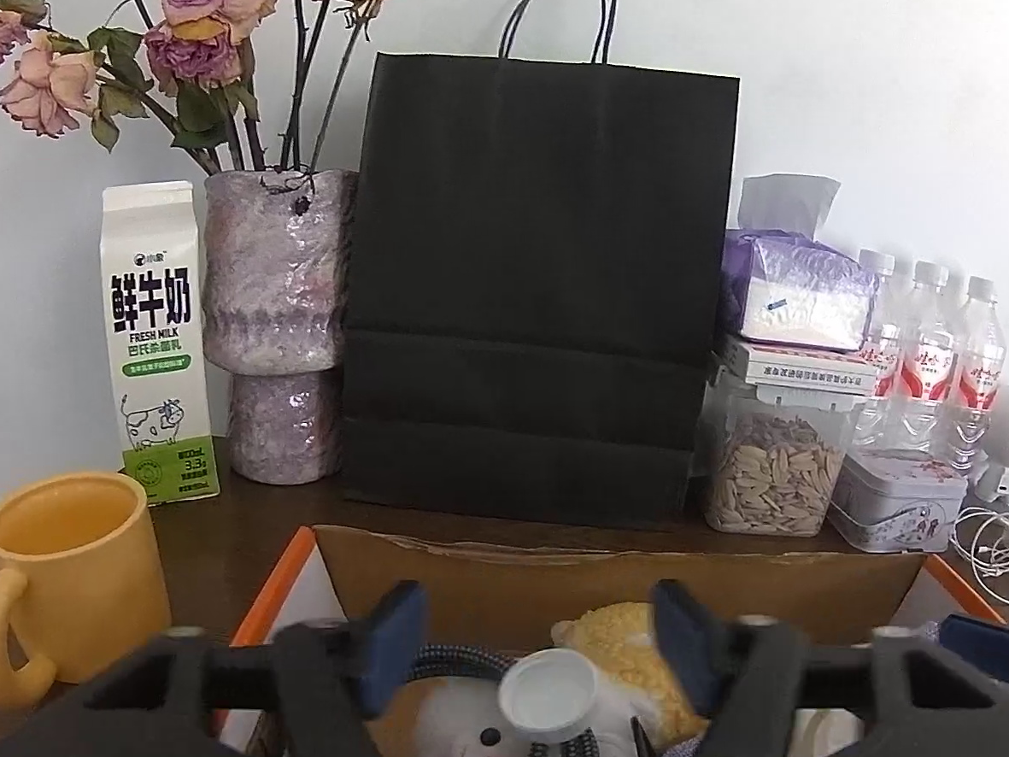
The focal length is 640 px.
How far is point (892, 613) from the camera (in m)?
0.316
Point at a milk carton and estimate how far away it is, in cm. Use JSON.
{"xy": [155, 345], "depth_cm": 38.3}
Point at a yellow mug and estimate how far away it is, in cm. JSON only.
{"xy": [70, 576], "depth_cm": 22.4}
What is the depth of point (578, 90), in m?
0.385
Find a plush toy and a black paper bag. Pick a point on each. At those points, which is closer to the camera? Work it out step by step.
Plush toy: at (630, 636), depth ~ 24.7 cm
Black paper bag: at (540, 285), depth ~ 42.2 cm
Depths: 24.7 < 42.2
Answer: plush toy
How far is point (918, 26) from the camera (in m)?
0.429
